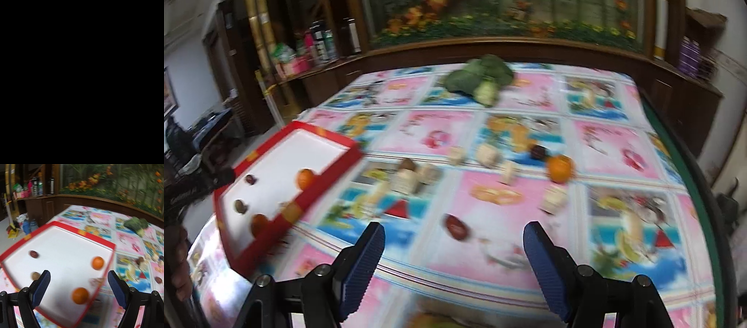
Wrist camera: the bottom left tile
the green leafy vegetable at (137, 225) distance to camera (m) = 0.36
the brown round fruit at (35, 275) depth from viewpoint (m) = 0.16
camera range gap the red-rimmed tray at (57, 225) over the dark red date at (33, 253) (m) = 0.13
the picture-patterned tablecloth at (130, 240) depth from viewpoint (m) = 0.33
